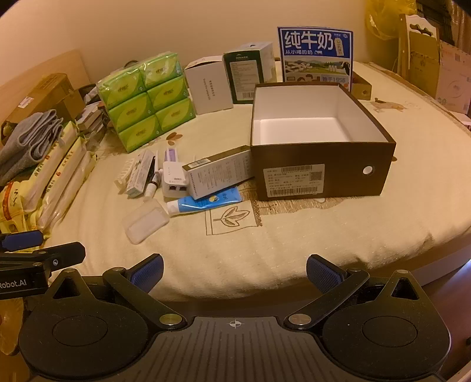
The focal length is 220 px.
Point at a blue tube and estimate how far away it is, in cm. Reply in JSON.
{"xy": [187, 204], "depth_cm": 40.3}
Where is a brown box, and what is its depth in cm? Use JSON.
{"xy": [298, 162], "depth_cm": 32.9}
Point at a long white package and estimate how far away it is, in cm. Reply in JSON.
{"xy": [53, 192], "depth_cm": 45.4}
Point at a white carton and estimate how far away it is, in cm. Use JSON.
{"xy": [206, 77], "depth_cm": 63.8}
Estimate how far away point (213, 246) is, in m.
0.354
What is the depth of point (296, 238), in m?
0.337
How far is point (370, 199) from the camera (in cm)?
35.8
